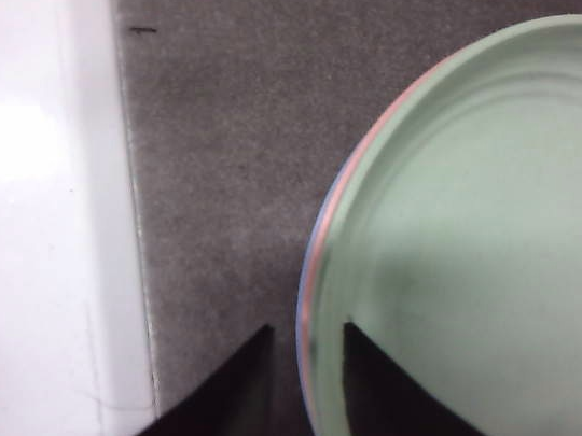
How far back from the lens is the spot at pixel 549,16? -> I'd say 20.1 centimetres.
How far back from the lens is the spot at pixel 18,328? -> I'd say 16.1 centimetres.
How far back from the lens is the spot at pixel 476,83? -> I'd say 15.1 centimetres.
How far back from the lens is the spot at pixel 409,226? -> I'd say 16.1 centimetres.
How far back from the lens is the spot at pixel 446,50? -> I'd say 19.2 centimetres.
